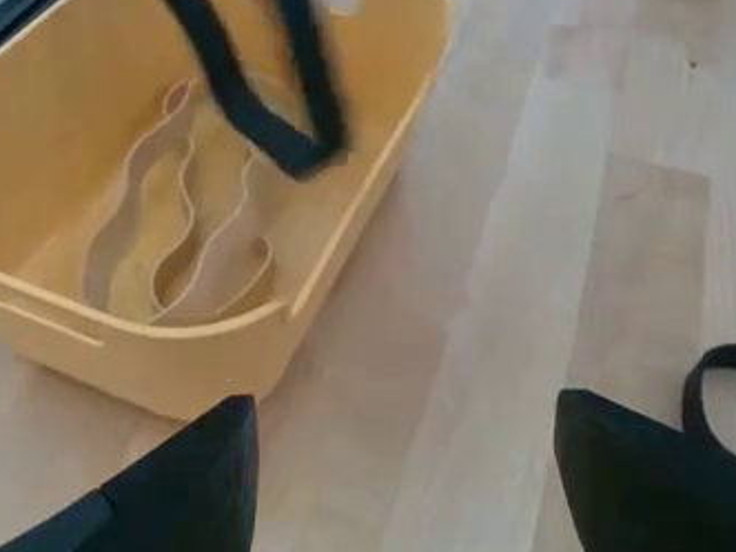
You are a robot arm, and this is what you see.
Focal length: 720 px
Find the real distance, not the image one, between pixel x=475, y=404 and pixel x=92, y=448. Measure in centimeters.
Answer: 13.6cm
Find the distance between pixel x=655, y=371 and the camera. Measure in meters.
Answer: 0.276m
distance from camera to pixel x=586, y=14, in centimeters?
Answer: 43.0cm
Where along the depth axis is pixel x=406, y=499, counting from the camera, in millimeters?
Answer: 239mm
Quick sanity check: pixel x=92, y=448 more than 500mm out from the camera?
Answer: nope
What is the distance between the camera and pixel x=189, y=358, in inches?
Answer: 7.7in
